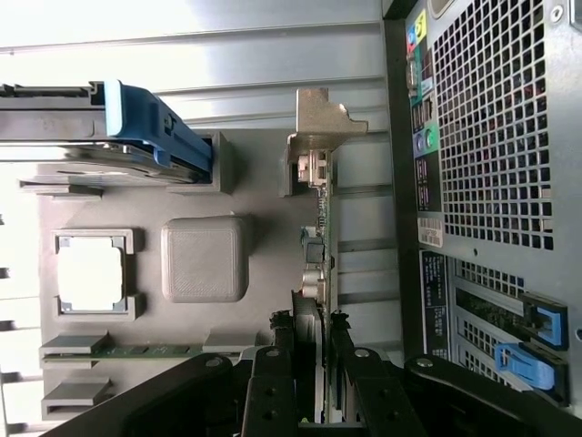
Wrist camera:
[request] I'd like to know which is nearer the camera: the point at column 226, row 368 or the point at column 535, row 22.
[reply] point at column 226, row 368
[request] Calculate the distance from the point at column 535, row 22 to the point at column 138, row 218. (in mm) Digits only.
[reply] 248
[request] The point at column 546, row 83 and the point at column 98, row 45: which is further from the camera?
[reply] point at column 98, row 45
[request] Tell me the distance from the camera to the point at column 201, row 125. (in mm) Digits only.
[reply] 263
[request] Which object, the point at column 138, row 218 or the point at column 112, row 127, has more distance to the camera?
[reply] point at column 138, row 218
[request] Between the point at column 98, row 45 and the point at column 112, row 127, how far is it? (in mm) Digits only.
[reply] 211
